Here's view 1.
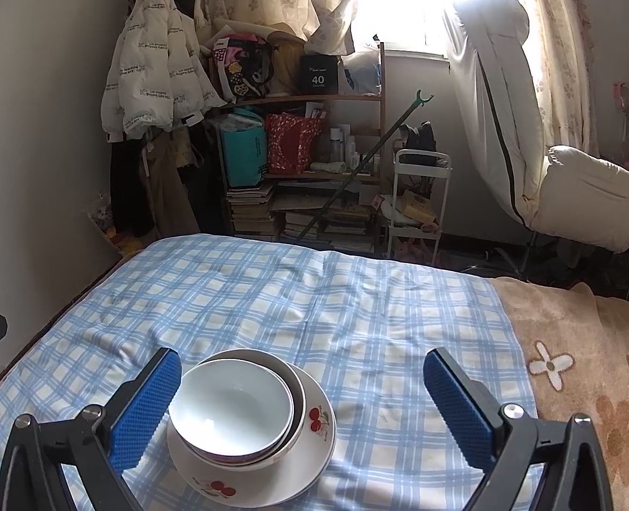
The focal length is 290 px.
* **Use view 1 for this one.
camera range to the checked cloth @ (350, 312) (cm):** 44.5
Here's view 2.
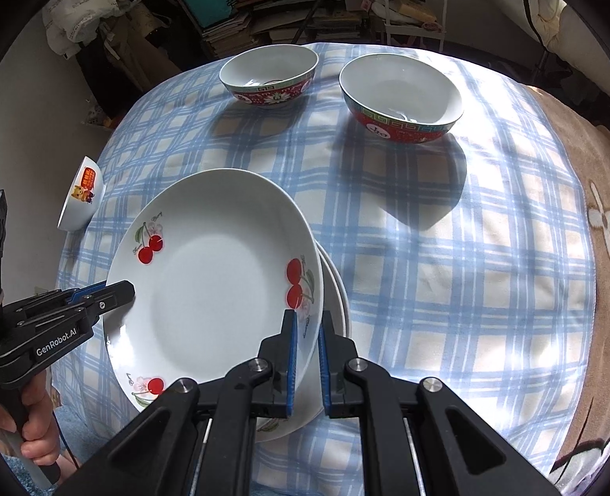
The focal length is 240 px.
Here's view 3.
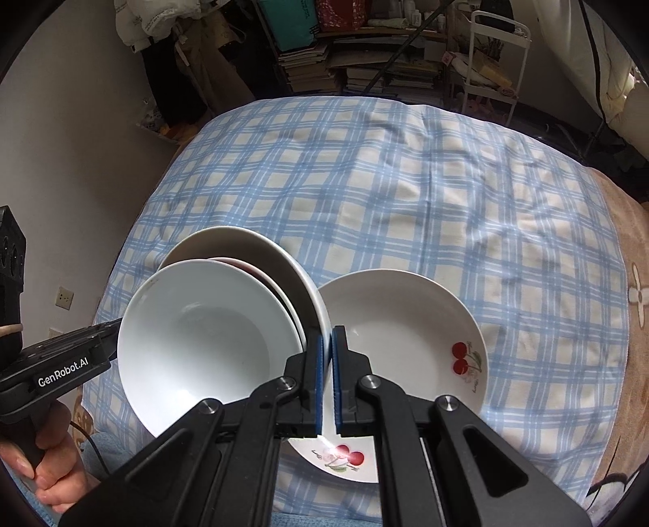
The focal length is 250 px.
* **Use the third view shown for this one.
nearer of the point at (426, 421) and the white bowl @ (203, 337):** point at (426, 421)
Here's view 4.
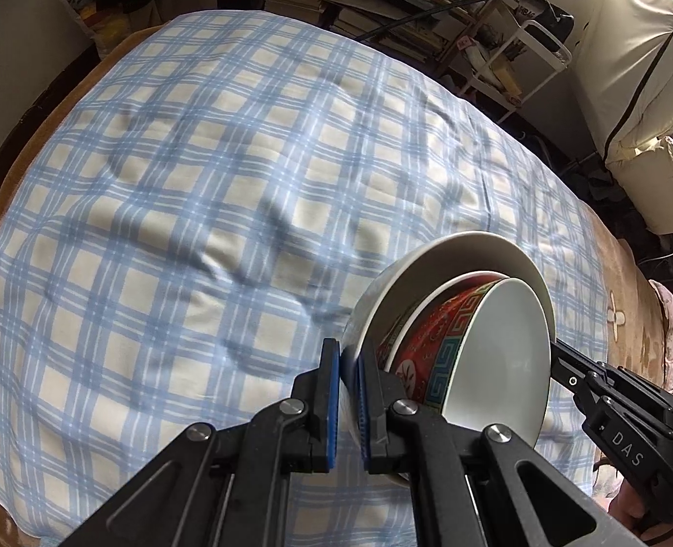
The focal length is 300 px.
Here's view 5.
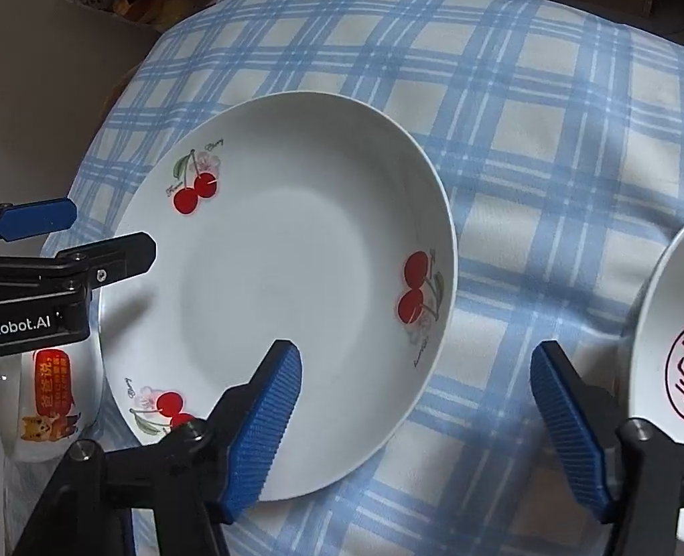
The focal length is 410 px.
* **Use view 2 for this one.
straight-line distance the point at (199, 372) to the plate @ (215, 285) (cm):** 6.4
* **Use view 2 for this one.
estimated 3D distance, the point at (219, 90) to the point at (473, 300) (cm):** 39.6
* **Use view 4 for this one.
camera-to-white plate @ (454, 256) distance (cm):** 13.7
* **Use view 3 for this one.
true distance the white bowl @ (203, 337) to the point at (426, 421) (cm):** 12.4
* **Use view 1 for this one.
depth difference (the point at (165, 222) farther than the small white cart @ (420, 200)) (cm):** 18.0
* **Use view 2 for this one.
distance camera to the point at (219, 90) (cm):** 28.8
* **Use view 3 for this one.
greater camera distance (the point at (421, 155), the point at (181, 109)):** point at (181, 109)
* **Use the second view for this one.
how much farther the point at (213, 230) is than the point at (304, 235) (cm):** 4.3
